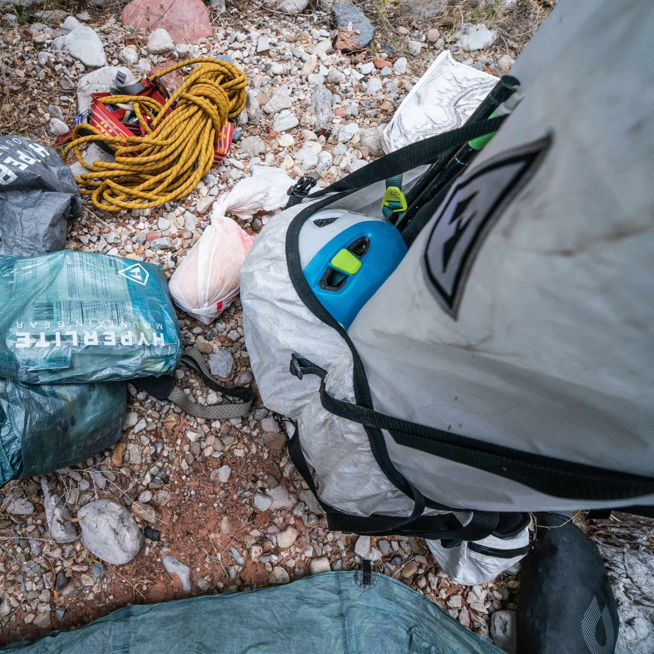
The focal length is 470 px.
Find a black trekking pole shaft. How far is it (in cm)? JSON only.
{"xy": [456, 155], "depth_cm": 70.5}
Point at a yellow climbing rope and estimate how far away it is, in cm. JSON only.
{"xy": [163, 139], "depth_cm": 109.6}
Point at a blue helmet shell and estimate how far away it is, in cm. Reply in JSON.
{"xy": [340, 265], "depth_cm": 77.1}
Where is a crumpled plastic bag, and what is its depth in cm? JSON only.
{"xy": [225, 246], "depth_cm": 100.6}
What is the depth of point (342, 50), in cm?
138.9
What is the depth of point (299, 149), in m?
1.259
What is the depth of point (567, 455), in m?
0.494
